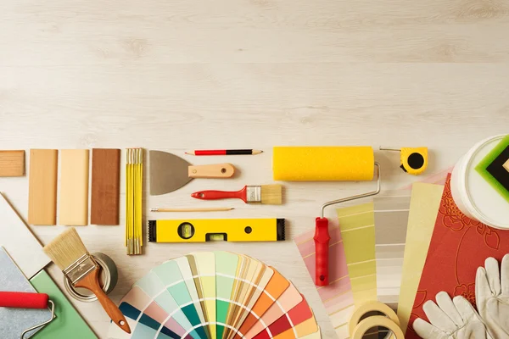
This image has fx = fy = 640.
The paint brush with red handle at (247, 194) is at a depth of 1.42 m.
Looking through the camera, the putty knife is about 1.45 m away.
The depth of the small paint roller at (325, 172) is 1.40 m.
As the crow flies, the paint brush with wooden handle at (82, 270) to the small paint roller at (325, 172) is 0.56 m.
